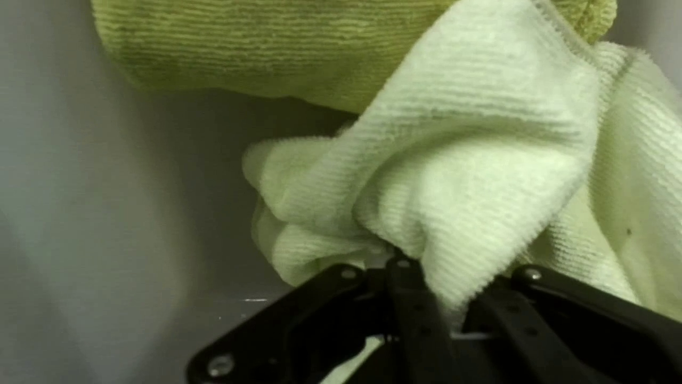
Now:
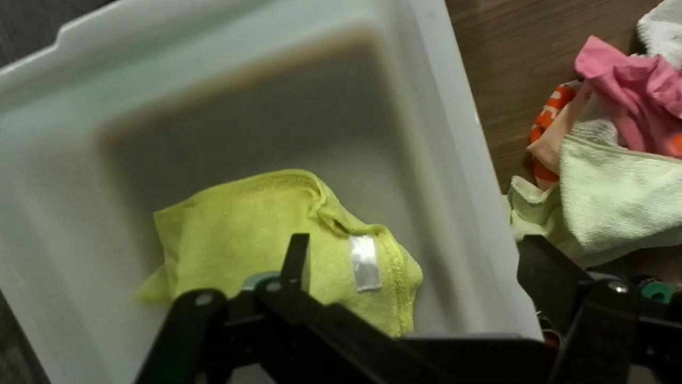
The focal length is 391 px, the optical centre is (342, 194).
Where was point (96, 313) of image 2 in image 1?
out of view
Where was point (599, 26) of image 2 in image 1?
out of view
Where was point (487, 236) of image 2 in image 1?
moved
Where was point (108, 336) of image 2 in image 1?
out of view
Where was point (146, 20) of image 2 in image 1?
out of view
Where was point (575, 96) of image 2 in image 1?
out of view
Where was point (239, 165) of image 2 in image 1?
out of view
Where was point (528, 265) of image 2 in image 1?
on the gripper
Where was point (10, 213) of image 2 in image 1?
out of view
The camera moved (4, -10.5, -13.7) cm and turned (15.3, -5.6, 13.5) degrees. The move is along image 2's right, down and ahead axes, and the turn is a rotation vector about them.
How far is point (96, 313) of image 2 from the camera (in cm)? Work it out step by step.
Same point in image 1: out of view, so can't triangulate
Estimated depth ≈ 25.3 cm
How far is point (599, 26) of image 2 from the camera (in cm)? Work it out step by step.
Same point in image 1: out of view, so can't triangulate
Estimated depth ≈ 49.2 cm
